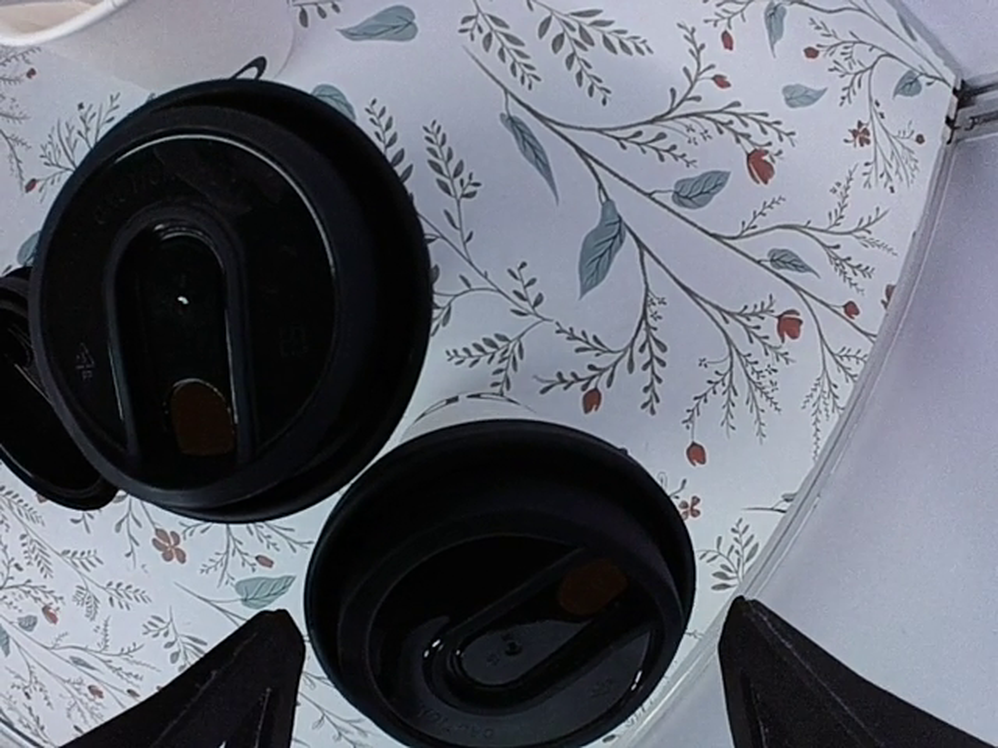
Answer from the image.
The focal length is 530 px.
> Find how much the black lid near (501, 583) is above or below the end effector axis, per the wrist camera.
up: 0.013 m
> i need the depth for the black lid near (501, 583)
about 0.091 m
